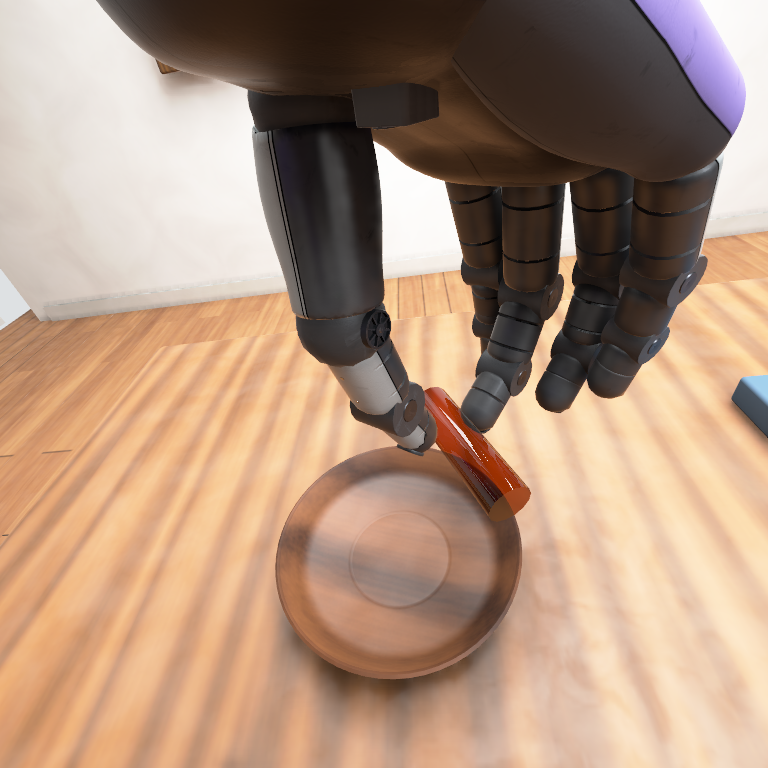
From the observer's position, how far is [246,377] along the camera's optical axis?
1.846 ft

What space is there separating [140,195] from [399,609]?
8.490 feet

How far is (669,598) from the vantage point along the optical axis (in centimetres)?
28.1

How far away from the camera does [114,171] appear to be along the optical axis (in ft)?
7.00

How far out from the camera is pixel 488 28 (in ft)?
0.25

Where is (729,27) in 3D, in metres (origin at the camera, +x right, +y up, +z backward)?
(1.435, 1.481, -1.722)

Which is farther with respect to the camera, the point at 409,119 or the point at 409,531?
the point at 409,531

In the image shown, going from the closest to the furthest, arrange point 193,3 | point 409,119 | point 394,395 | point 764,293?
point 193,3 < point 409,119 < point 394,395 < point 764,293

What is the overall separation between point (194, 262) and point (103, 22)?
106.4 cm

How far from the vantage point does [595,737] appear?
0.23 metres

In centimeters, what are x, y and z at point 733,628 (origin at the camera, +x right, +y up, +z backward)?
(22.1, -15.5, -26.2)

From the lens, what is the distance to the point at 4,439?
5.765 feet

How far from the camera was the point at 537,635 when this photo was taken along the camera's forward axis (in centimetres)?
27.5

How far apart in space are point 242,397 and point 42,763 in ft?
1.15

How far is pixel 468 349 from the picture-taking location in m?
0.54

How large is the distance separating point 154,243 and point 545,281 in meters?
2.66

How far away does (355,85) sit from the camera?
0.340 ft

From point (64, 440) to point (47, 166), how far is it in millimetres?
1476

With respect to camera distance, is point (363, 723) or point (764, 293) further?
point (764, 293)

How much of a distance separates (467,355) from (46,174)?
267.9cm

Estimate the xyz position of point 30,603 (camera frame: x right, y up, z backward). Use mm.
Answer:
(-296, -184, -347)

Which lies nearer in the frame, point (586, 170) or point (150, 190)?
point (586, 170)

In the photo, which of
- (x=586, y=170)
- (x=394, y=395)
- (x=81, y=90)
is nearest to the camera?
(x=586, y=170)
